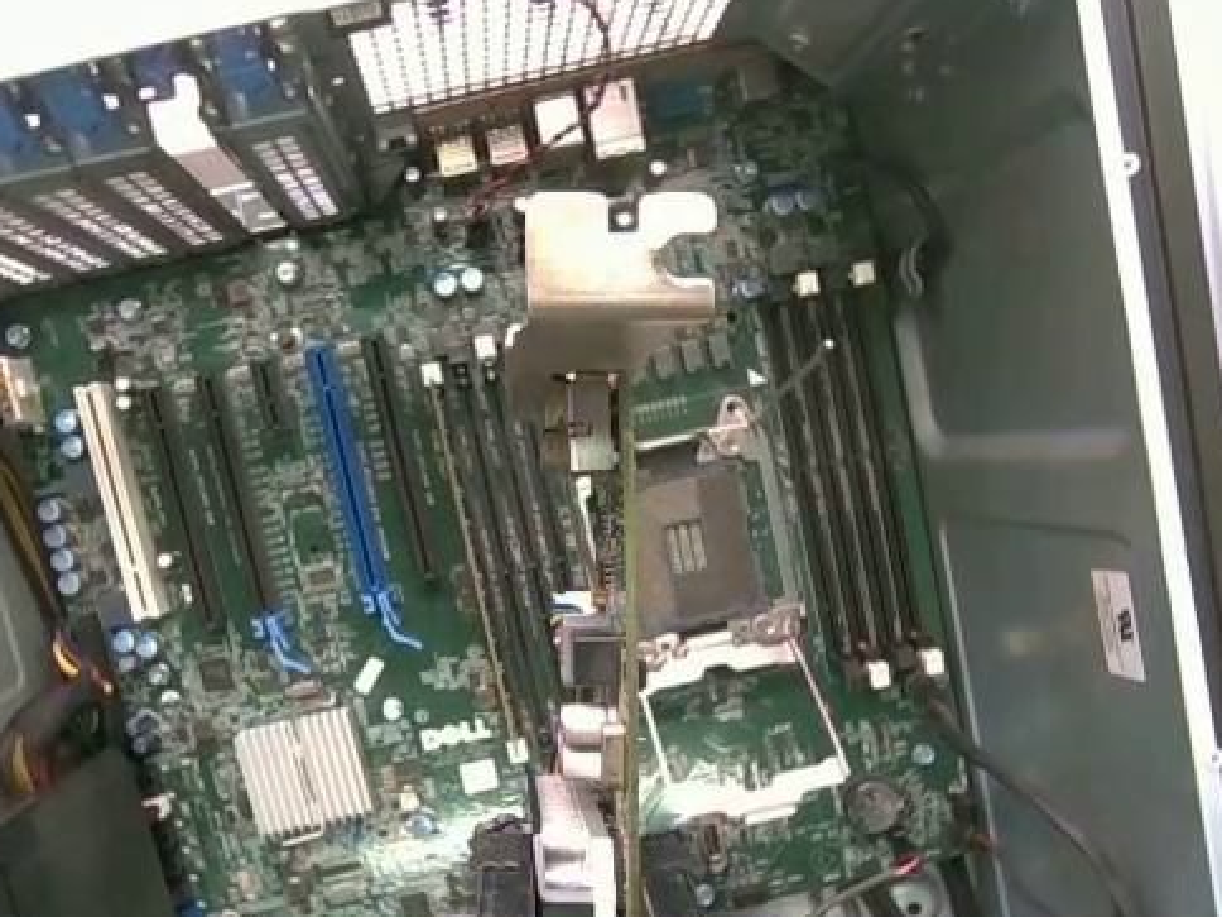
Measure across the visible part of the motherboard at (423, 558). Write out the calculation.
Real size ~ 30.6 cm
Opposite edges: (110, 637), (910, 437)
Size in the image = sqrt((910 - 110)**2 + (637 - 437)**2) = 825 px
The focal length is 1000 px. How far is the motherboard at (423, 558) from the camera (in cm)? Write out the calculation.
Distance = focal length * real size / size in the image = 1000 * 30.6 / 825 = 37.1 cm
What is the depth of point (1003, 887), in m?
0.378
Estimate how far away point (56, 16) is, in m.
0.207
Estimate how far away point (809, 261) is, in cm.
36.1
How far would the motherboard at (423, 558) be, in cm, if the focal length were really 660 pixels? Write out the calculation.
Distance = focal length * real size / size in the image = 660 * 30.6 / 825 = 24.5 cm
